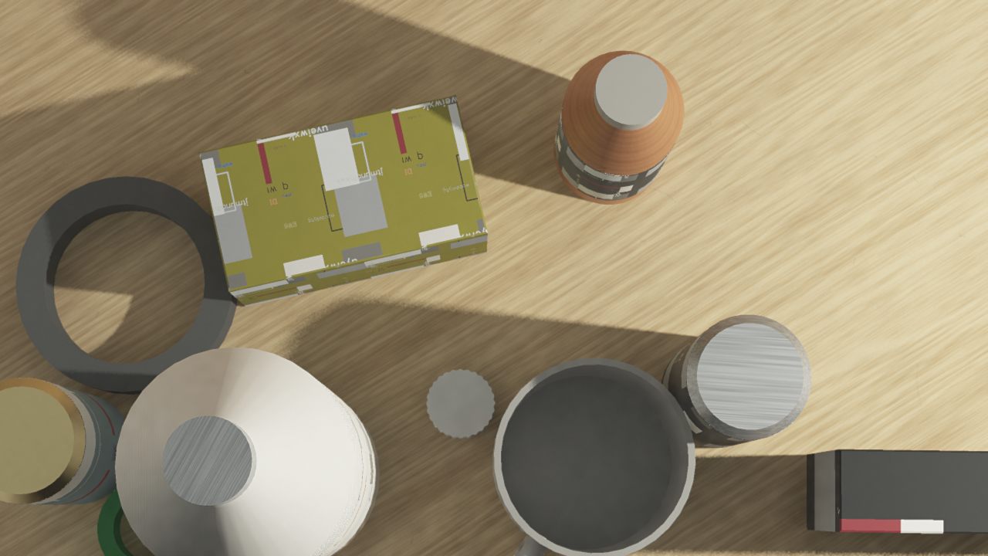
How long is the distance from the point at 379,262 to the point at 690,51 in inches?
7.68

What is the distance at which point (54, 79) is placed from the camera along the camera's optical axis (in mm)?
1040

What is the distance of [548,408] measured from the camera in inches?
40.18

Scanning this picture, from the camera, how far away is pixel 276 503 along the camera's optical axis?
2.462 ft

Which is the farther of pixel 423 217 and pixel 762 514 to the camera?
pixel 762 514

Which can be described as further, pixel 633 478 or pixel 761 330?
pixel 633 478

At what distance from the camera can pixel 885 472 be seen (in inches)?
36.60

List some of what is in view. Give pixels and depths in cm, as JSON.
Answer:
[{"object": "can", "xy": [55, 444], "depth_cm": 88.7}]

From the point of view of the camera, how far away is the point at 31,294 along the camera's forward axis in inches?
39.53

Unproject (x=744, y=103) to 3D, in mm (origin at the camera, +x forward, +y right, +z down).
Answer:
(1042, 123, -85)

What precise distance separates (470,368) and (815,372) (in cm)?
16.7

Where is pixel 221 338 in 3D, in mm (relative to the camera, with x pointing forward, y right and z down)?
(1014, -130, 29)

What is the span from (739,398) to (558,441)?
5.85 inches

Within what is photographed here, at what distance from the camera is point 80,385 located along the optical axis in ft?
3.358

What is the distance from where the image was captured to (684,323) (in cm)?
103.0

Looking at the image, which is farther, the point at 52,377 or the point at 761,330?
the point at 52,377

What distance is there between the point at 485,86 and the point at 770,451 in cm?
22.6

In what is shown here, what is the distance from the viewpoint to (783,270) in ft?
3.389
